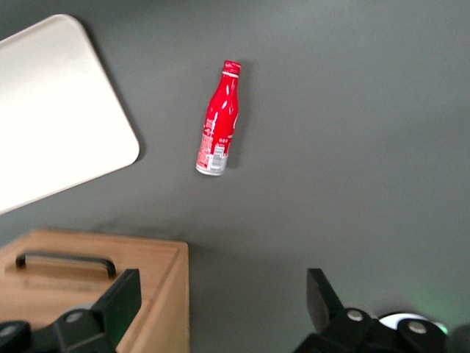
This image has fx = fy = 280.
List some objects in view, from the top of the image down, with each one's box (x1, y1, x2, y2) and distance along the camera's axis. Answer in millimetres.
white tray: [0, 15, 140, 214], 518 mm
red bottle: [196, 60, 241, 176], 453 mm
wooden box: [0, 229, 189, 353], 427 mm

